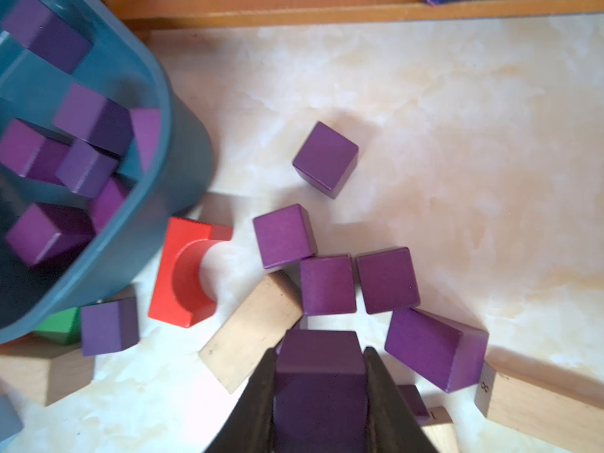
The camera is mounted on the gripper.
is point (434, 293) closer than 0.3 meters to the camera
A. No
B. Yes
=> B
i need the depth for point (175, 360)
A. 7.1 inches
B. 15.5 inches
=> A
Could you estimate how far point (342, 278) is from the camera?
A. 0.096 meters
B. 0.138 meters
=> B
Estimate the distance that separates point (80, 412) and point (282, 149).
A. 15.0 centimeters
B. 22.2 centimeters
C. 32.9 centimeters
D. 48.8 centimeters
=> B
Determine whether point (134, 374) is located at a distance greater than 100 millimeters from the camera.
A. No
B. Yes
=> B
